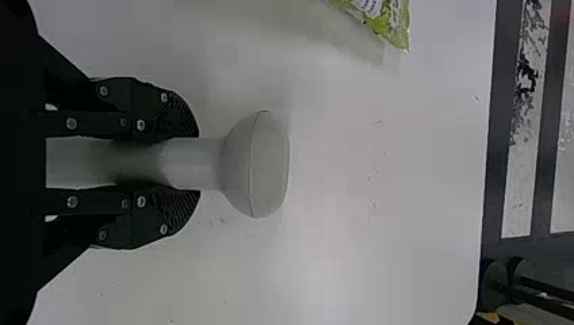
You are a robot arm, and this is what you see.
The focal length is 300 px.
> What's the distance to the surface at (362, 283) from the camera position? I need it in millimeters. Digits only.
313
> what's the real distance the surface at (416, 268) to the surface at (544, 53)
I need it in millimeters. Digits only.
2585
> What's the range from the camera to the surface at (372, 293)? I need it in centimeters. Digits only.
32.2
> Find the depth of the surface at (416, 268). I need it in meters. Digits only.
0.354
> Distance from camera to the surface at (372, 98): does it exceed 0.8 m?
No
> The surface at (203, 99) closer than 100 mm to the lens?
No
